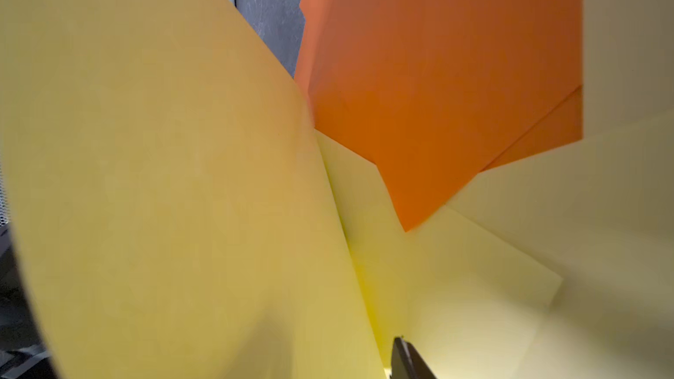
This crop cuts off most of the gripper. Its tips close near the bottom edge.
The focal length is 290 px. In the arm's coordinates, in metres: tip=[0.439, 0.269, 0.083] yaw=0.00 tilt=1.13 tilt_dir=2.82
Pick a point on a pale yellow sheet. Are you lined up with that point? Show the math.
Pale yellow sheet: at (621, 207)
Spot straight below the gripper: (463, 318)
Error right in the picture ≈ 0.044 m
Error up in the picture ≈ 0.053 m
Picture right, in the arm's axes = (cos(yaw), sin(yaw)) = (cos(0.00), sin(0.00)) = (1.000, 0.000)
Picture up, in the arm's axes = (-sin(yaw), cos(yaw)) = (0.000, 1.000)
Move = error right × picture right + error up × picture up = 0.044 × (1.000, 0.000) + 0.053 × (0.000, 1.000) = (0.044, 0.053) m
Goal = tip + move = (0.439, 0.269) + (0.044, 0.053) = (0.483, 0.322) m
Distance to move = √(0.044² + 0.053²) = 0.069 m
Lined up (within 0.02 m)? 0.069 ≥ 0.02, so no
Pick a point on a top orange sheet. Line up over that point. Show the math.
Top orange sheet: at (441, 54)
Spot straight below the gripper: (463, 318)
Error right in the picture ≈ -0.017 m
Error up in the picture ≈ 0.103 m
Picture right, in the arm's axes = (cos(yaw), sin(yaw)) = (cos(0.00), sin(0.00)) = (1.000, 0.000)
Picture up, in the arm's axes = (-sin(yaw), cos(yaw)) = (0.000, 1.000)
Move = error right × picture right + error up × picture up = -0.017 × (1.000, 0.000) + 0.103 × (0.000, 1.000) = (-0.017, 0.103) m
Goal = tip + move = (0.439, 0.269) + (-0.017, 0.103) = (0.422, 0.372) m
Distance to move = √((-0.017)² + 0.103²) = 0.104 m
Lined up already (within 0.02 m)? 0.104 ≥ 0.02, so no
